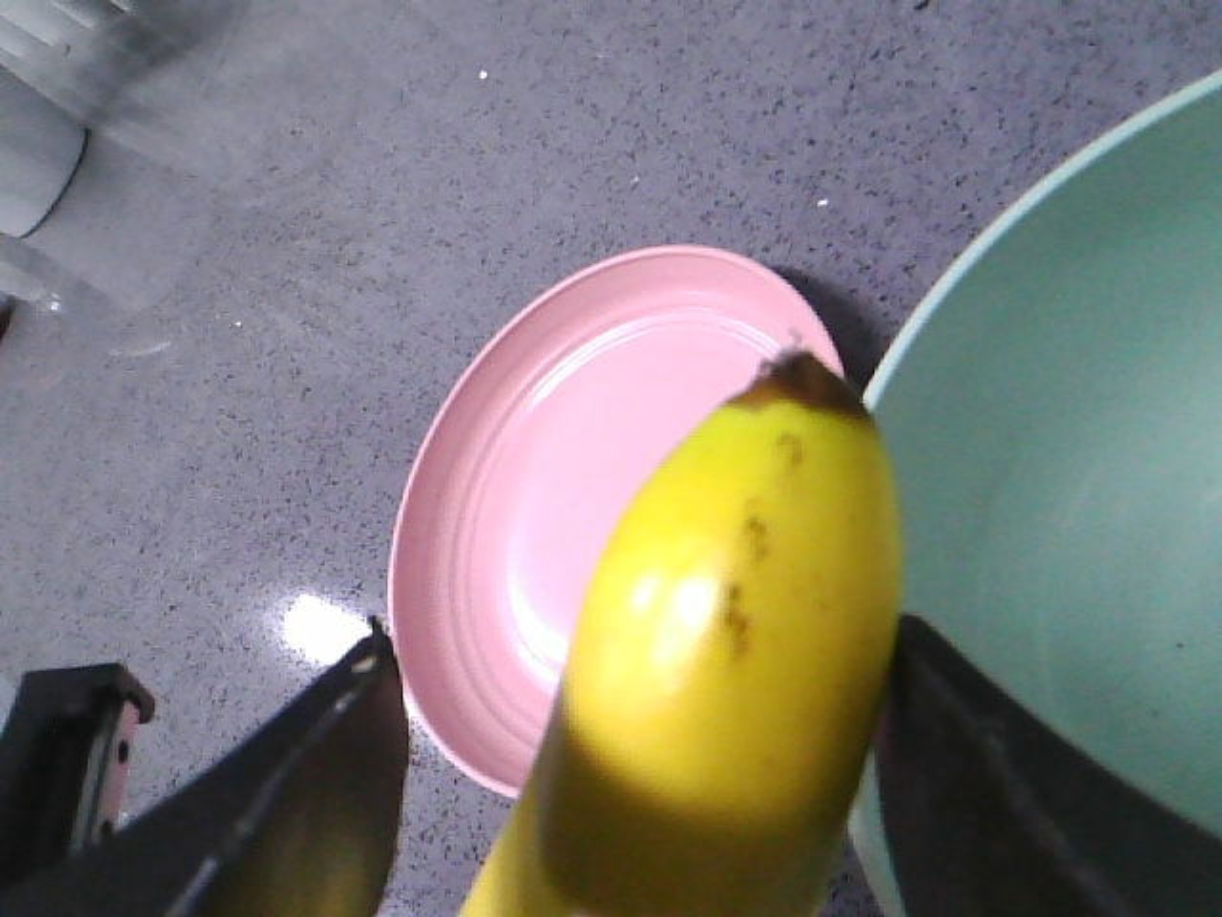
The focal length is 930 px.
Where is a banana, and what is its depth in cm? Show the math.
Position in the image: (697, 768)
Opposite edges: (580, 613), (872, 727)
Size in the image = sqrt((872 - 580)**2 + (727 - 613)**2) = 313 px
Real size ~ 3.3 cm
Distance from the camera = focal length * real size / size in the image = 930 * 3.3 / 313 = 9.8 cm
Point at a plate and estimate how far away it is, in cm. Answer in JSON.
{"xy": [613, 363], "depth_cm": 36.6}
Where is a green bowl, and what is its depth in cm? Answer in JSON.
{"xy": [1045, 396], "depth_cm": 20.5}
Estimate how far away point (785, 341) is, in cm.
30.5
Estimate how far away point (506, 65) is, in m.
0.531
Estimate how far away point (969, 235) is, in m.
0.301
